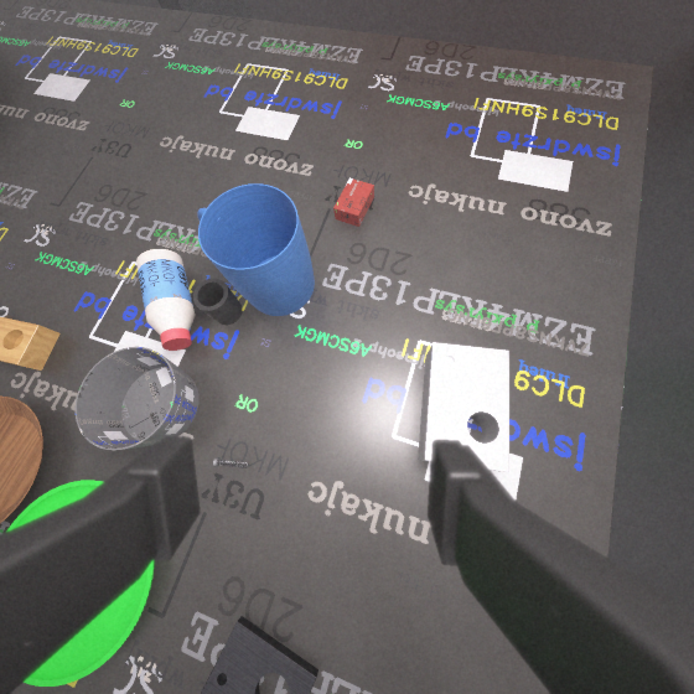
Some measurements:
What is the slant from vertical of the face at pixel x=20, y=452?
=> ~90°.
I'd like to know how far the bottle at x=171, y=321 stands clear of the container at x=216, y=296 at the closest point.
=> ~1.3 centimetres.
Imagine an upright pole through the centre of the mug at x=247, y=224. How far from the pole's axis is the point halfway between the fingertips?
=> ~23.0 centimetres.
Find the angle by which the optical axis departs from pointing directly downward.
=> ~19°.
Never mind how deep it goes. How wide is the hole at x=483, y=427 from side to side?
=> ~2.8 centimetres.
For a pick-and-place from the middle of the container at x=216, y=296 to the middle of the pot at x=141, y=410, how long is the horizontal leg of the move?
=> ~13.0 centimetres.
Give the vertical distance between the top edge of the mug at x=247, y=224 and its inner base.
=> ~11.2 centimetres.
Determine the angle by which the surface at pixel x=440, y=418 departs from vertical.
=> ~90°.
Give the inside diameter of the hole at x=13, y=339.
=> ~2.5 centimetres.
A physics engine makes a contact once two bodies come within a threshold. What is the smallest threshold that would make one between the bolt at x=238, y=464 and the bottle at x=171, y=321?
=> ~13.0 centimetres.
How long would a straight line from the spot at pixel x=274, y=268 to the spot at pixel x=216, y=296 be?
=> ~12.9 centimetres.
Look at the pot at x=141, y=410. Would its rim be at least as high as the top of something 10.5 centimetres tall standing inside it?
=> Nope.
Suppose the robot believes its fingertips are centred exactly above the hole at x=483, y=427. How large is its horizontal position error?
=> ~11.5 centimetres.
